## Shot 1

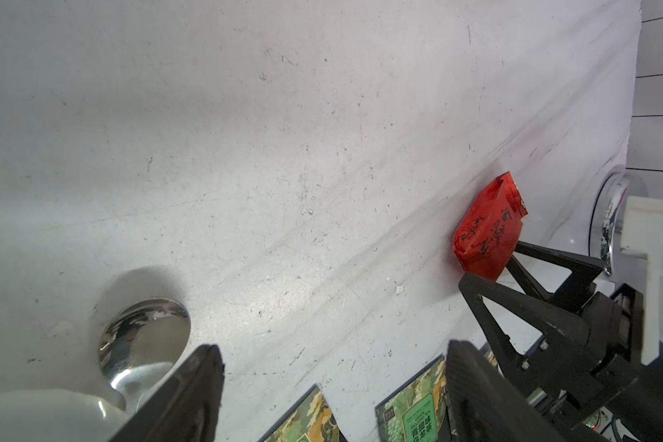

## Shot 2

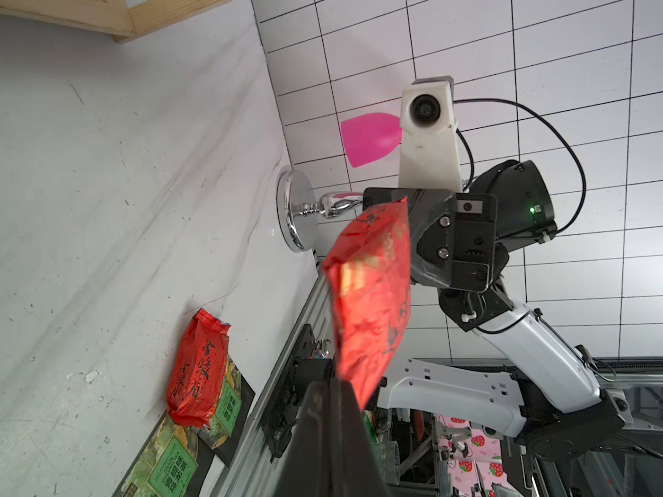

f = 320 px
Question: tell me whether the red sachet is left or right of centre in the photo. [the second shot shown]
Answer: left

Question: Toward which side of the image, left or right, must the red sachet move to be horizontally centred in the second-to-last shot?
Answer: left

